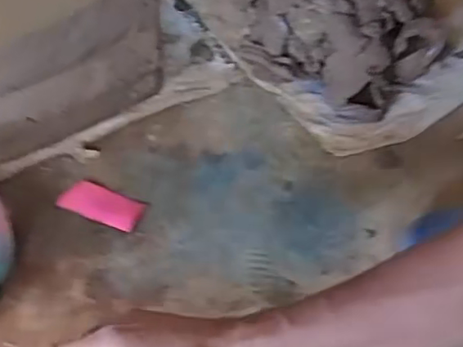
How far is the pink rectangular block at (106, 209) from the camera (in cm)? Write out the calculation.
Edge pixels: (65, 191), (139, 221)
Real size ≈ 10.4 cm
Size in the image = √((139 − 65)² + (221 − 191)²) = 80 px
Focal length ≈ 570 px
Distance from the camera = focal length × real size / size in the image = 570 × 10.4 / 80 = 74.1 cm
